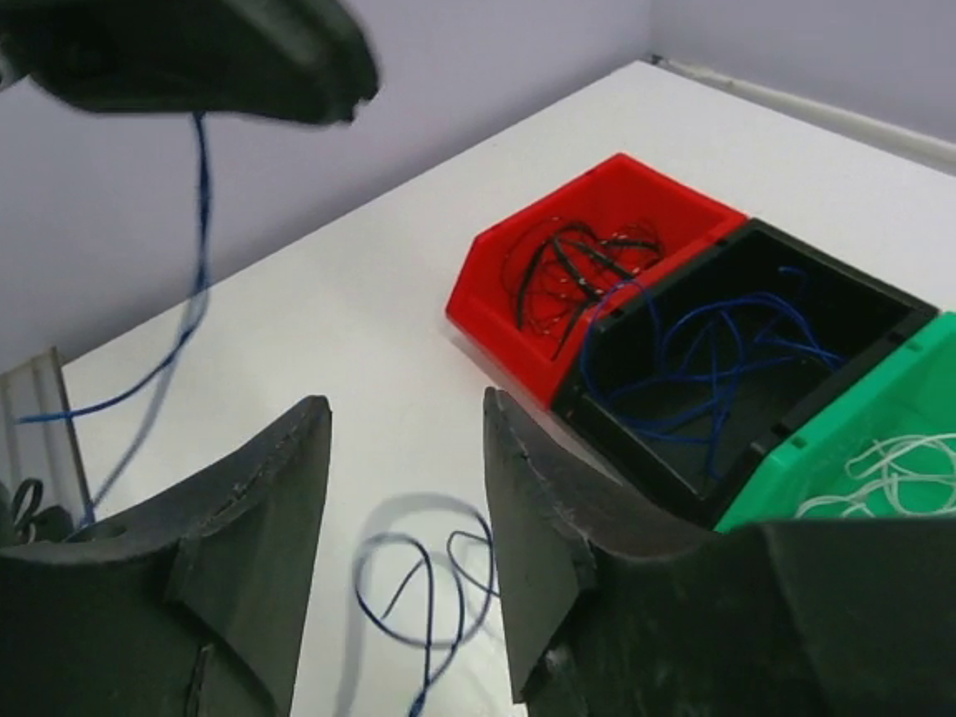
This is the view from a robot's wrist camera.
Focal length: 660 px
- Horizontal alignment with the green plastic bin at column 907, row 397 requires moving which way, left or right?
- For the green plastic bin at column 907, row 397, it's right.
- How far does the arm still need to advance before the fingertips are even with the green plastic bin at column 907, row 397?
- 0.11m from the fingertips.
